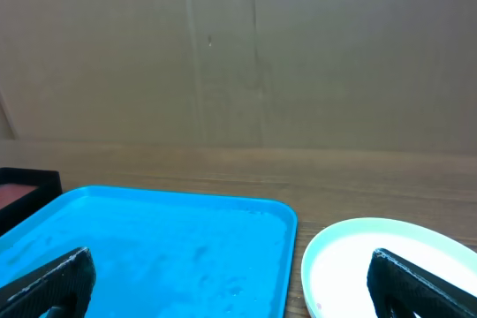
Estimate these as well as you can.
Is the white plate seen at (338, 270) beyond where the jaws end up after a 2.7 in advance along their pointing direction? yes
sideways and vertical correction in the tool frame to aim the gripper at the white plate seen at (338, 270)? 116 mm right; 167 mm down
